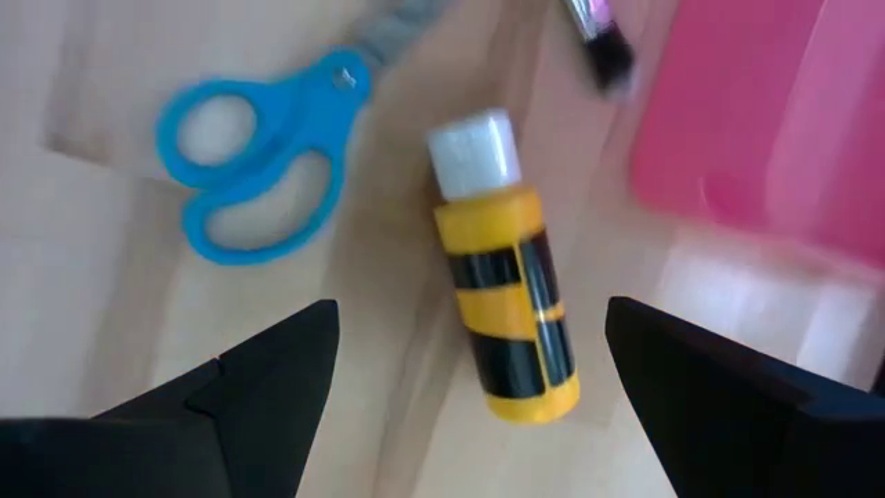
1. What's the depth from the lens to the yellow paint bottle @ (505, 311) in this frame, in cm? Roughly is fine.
14 centimeters.
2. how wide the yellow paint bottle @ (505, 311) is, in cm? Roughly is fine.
3 centimeters.
